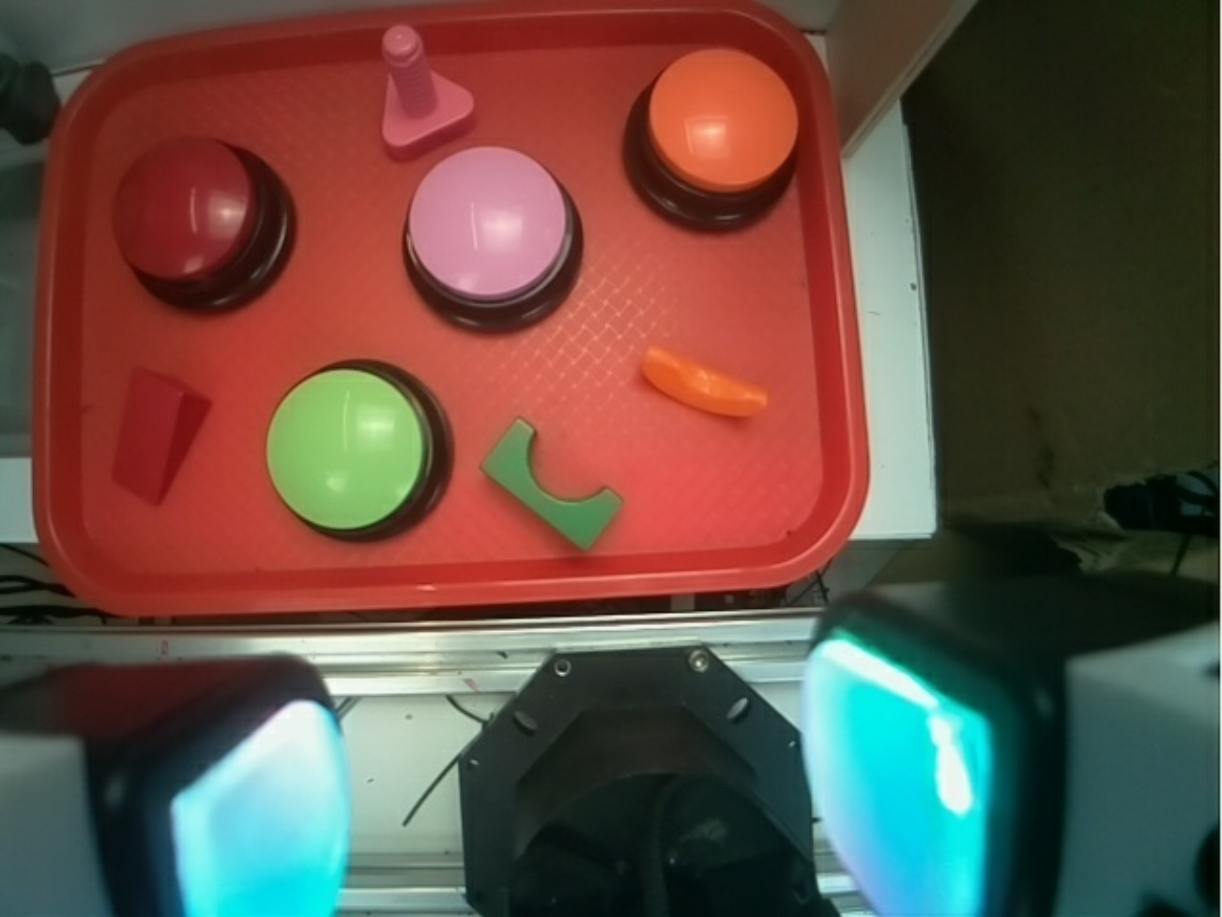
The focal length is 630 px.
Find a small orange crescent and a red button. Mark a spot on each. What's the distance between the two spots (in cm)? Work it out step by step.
Small orange crescent: at (705, 383), depth ≈ 29.0 cm
Red button: at (193, 213), depth ≈ 29.0 cm
Difference across the image ≈ 25.7 cm
Depth difference = 29.0 − 29.0 = 0.0 cm
Straight-line distance = √(difference across the image² + depth difference²) = √(25.7² + 0.0²) = 25.7 cm
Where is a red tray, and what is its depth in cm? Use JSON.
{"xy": [461, 583], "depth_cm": 29.5}
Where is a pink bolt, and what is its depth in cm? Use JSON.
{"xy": [415, 98], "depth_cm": 30.0}
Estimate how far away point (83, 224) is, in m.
0.318
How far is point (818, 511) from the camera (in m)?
0.310
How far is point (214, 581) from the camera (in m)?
0.303
